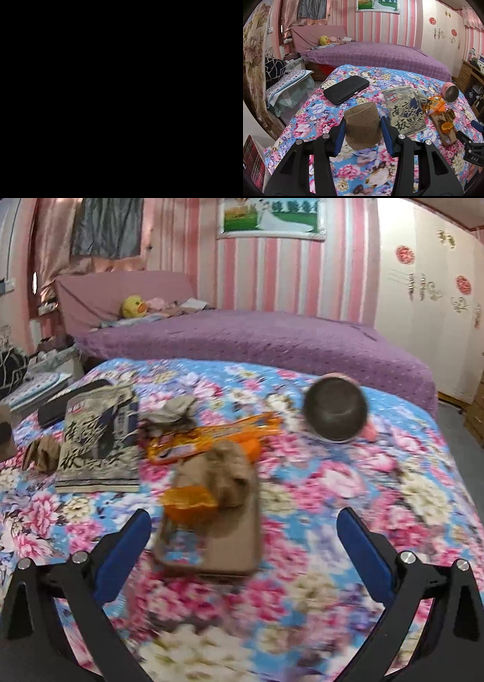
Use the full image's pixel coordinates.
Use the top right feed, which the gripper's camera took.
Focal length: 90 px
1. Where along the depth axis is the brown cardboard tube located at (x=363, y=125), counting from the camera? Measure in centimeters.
Approximately 10.6 centimeters.
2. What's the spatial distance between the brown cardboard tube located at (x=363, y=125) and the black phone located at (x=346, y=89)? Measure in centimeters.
About 19.7 centimeters, straight-line.
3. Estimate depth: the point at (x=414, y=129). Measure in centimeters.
Estimated at 17.2 centimeters.
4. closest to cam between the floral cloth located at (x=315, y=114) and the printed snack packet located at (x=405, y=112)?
It's the printed snack packet.
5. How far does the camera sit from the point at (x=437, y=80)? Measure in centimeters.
About 37.1 centimeters from the camera.
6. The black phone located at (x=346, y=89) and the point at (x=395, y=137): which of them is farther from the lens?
The black phone located at (x=346, y=89).
